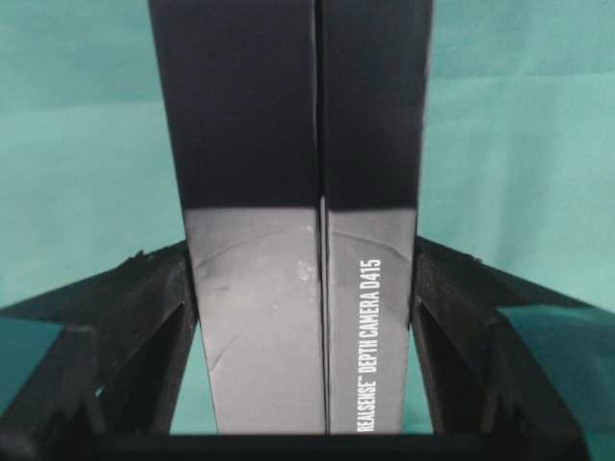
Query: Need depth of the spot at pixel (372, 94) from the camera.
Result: 12.0 cm
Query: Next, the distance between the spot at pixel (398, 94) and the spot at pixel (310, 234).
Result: 3.6 cm
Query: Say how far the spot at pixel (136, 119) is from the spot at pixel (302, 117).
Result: 17.1 cm
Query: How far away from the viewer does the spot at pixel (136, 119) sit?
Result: 27.5 cm
